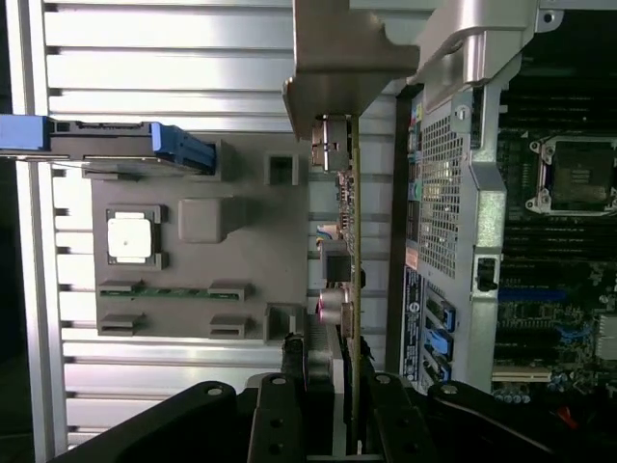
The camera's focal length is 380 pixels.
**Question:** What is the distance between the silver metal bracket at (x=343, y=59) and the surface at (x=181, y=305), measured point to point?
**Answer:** About 358mm apart.

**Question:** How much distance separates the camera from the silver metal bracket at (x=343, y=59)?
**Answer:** Somewhere near 79mm.

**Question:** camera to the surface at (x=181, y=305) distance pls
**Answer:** Roughly 391mm.

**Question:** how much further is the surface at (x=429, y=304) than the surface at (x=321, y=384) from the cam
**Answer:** Estimated 250mm.

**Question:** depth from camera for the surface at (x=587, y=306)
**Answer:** It's roughly 376mm from the lens.

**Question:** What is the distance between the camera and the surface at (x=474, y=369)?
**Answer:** About 228mm.

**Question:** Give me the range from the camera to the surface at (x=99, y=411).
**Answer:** Roughly 414mm.

